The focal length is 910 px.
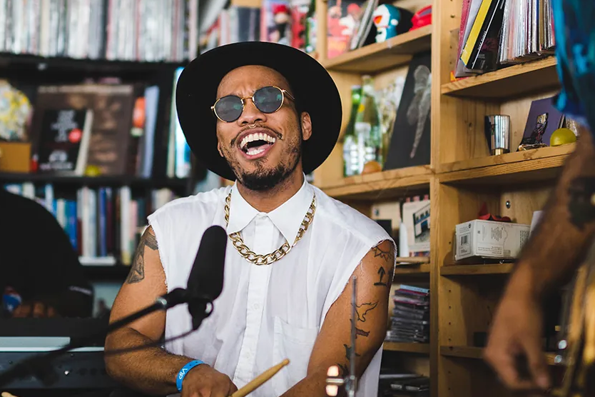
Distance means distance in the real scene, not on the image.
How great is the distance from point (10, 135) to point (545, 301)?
3.15 m

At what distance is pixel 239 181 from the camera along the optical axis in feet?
7.63

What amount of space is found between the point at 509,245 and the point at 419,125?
0.58 m

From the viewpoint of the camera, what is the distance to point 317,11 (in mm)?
3415

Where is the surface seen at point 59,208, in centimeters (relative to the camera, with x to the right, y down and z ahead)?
(-102, 4, 386)

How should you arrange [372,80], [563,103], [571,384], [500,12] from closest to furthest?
1. [571,384]
2. [563,103]
3. [500,12]
4. [372,80]

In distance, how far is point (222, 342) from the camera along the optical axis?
87.4 inches

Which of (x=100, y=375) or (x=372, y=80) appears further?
(x=372, y=80)

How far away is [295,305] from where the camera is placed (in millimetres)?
2180

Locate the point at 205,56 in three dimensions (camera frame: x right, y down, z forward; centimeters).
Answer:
(-24, -38, 242)

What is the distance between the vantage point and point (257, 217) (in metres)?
2.28

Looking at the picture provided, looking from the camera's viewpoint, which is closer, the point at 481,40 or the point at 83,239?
the point at 481,40

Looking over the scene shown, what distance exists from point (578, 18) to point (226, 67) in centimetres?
134

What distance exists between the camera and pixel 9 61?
385cm

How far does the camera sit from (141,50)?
3.97m

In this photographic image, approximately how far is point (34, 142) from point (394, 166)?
166cm

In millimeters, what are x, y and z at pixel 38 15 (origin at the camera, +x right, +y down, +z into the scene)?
(-1094, -772, 3827)

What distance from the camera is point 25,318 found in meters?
2.43

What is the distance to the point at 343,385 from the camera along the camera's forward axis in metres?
1.89

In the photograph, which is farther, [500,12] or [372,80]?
[372,80]

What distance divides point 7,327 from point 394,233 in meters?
1.42

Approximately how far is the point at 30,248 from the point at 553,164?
1935 millimetres

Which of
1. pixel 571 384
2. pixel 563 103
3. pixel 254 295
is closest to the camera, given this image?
pixel 571 384
